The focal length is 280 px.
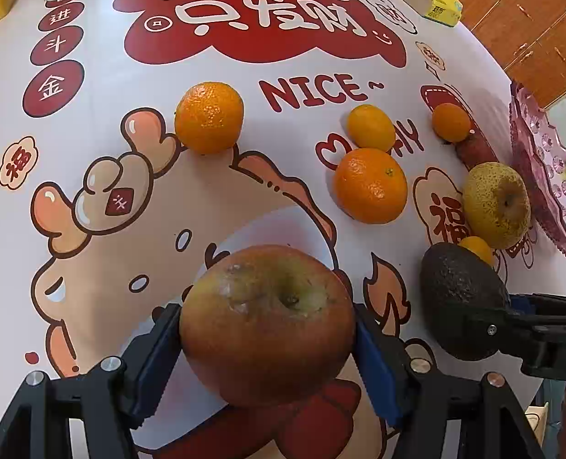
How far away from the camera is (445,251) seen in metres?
0.15

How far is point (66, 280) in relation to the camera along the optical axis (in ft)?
0.36

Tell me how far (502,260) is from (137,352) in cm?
29.6

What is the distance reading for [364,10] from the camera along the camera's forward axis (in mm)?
286

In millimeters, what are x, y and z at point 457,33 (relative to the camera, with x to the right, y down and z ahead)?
(385, -422, 408)

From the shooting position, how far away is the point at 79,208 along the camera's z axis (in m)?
0.12

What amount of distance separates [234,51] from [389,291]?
20.7 cm

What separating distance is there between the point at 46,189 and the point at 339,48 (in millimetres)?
267

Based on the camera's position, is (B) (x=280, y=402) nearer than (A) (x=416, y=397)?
No

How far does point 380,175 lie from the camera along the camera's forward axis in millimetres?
143

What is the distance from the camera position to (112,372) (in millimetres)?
63

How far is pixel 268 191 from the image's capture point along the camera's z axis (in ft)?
0.52

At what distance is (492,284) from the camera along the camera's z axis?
12.5cm

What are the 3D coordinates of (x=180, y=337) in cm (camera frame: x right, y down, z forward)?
(-3.8, 4.1, 9.5)

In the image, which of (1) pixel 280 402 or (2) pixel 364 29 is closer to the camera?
(1) pixel 280 402

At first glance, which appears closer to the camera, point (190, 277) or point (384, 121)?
point (190, 277)

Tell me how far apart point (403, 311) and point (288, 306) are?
0.11m

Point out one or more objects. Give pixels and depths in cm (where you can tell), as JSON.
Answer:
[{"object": "red-brown apple", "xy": [267, 322], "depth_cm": 8.0}, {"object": "large orange", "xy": [371, 185], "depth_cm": 14.2}, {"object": "pink patterned tray", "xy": [547, 165]}]
